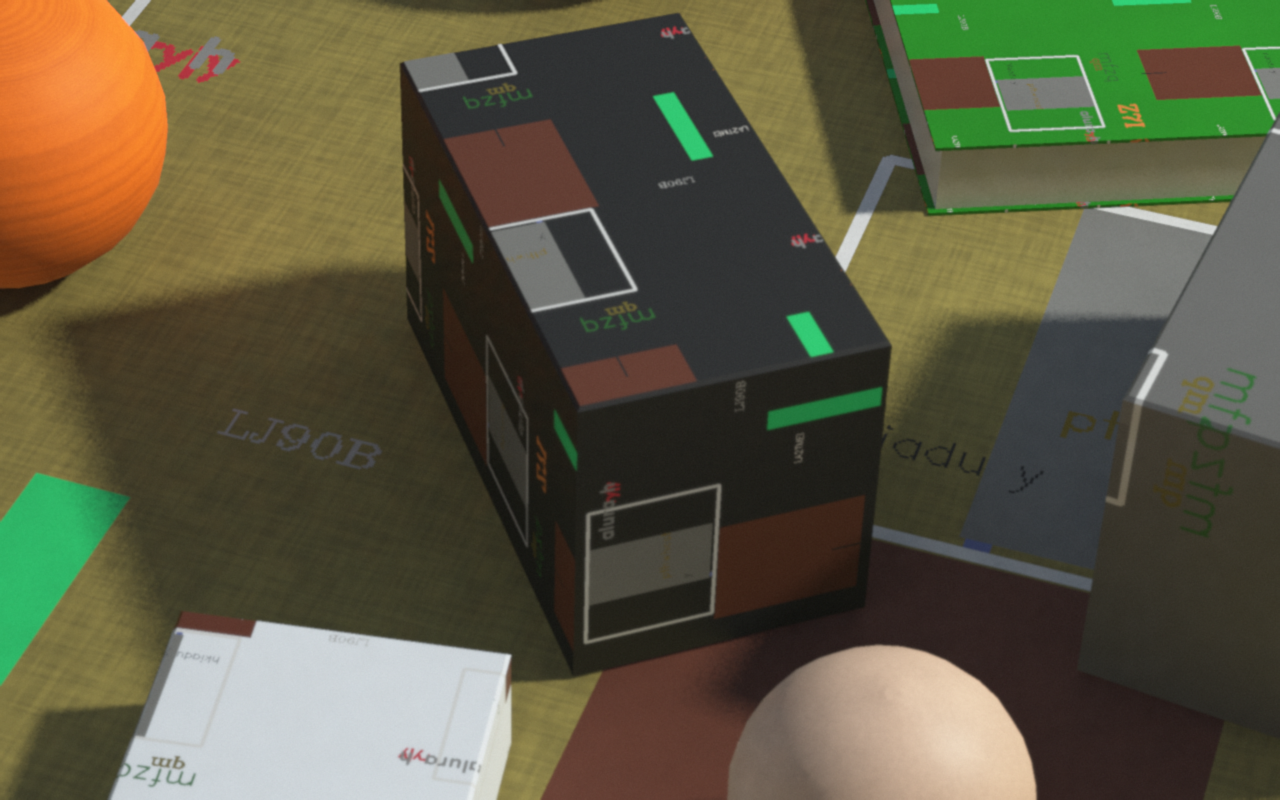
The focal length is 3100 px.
distance from the box at 640,340 to the spot at pixel 661,220:
3.8 centimetres
camera range to the box at 640,340:
59.9 centimetres
the spot at pixel 1205,56 distance from viewpoint:
76.9 centimetres
the spot at pixel 201,717 to the spot at pixel 675,583 dist:
10.0 centimetres
depth reading for the spot at pixel 661,220:
62.8 centimetres
the spot at pixel 1266,463 distance from lens:
58.2 centimetres
the spot at pixel 990,576 depth from viewpoint:
65.7 centimetres
the spot at pixel 1161,346 distance from viewpoint:
59.9 centimetres
